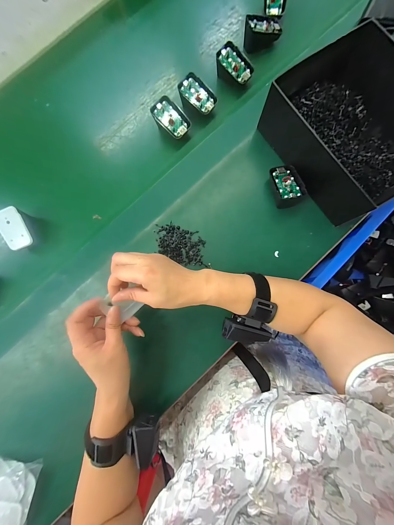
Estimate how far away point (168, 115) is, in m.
0.362
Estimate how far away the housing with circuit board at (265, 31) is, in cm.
39.8
